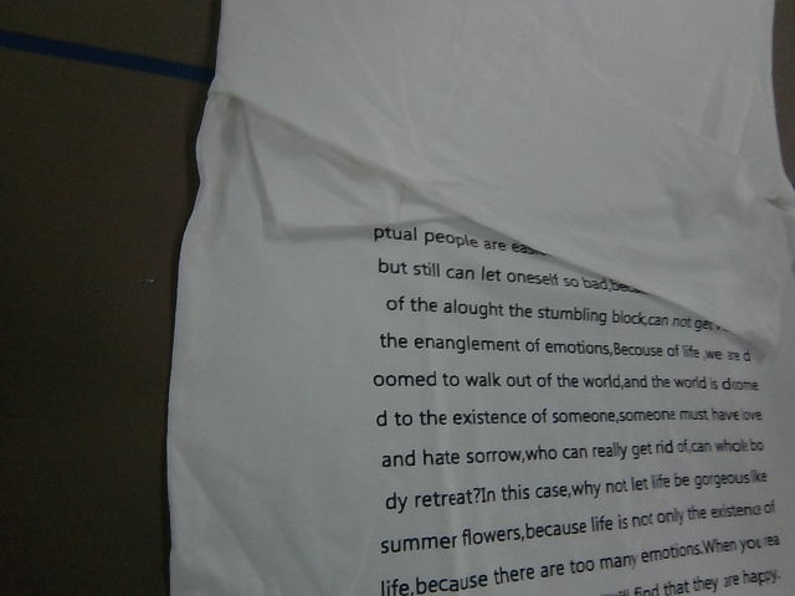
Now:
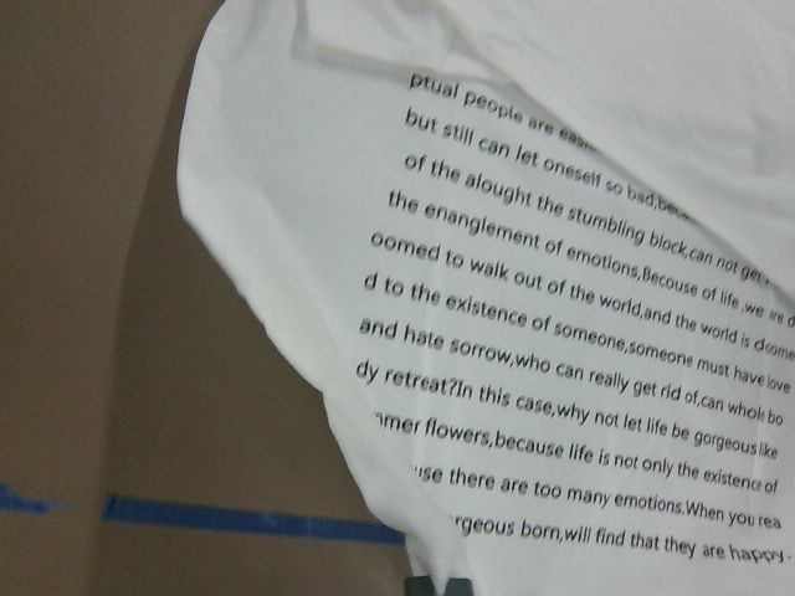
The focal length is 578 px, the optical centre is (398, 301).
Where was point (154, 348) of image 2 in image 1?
out of view
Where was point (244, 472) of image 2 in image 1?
out of view
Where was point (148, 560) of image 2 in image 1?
out of view
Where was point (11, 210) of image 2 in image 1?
out of view
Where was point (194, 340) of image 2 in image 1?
out of view
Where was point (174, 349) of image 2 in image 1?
out of view
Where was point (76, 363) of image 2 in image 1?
out of view
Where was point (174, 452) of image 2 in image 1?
out of view
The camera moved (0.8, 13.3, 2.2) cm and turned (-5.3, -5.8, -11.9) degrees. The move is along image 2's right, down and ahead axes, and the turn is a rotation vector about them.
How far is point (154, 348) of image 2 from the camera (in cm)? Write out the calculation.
Same point in image 1: out of view, so can't triangulate
Depth ≈ 26.5 cm
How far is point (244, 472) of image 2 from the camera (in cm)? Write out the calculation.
Same point in image 1: out of view, so can't triangulate
Depth ≈ 27.3 cm
